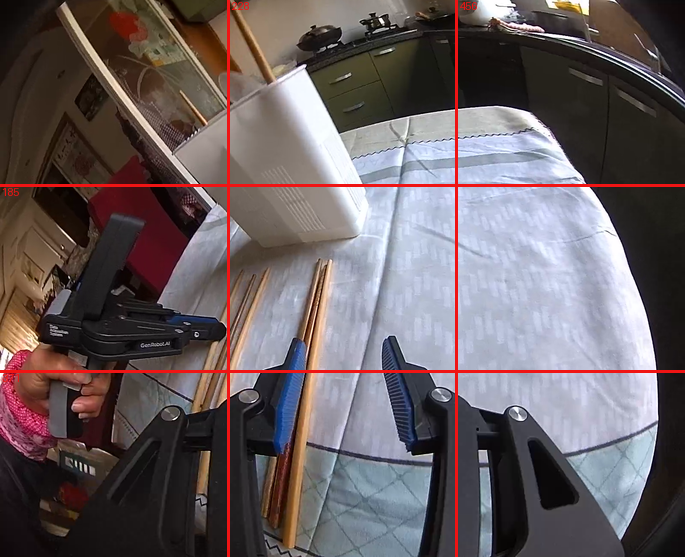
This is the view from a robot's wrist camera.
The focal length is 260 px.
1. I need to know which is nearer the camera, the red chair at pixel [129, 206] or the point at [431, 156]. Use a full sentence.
Of the red chair at pixel [129, 206] and the point at [431, 156], the lower depth value goes to the point at [431, 156].
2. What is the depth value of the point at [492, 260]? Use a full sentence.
From the lens, the point at [492, 260] is about 176 millimetres away.
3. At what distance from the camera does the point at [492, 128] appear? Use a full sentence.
From the viewpoint of this photo, the point at [492, 128] is 268 millimetres away.
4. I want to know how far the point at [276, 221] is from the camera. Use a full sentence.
The point at [276, 221] is at a depth of 255 millimetres.
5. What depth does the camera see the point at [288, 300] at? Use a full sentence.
The camera depth at the point at [288, 300] is 242 millimetres.
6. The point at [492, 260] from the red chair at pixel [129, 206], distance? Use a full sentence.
The point at [492, 260] and the red chair at pixel [129, 206] are 1216 millimetres apart.
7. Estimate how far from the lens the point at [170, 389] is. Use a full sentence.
The depth of the point at [170, 389] is 245 millimetres.
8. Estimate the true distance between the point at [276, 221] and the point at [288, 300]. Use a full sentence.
As the crow flies, the point at [276, 221] to the point at [288, 300] is 80 millimetres.
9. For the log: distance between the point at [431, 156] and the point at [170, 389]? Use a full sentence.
The segment joining the point at [431, 156] and the point at [170, 389] has a length of 417 millimetres.
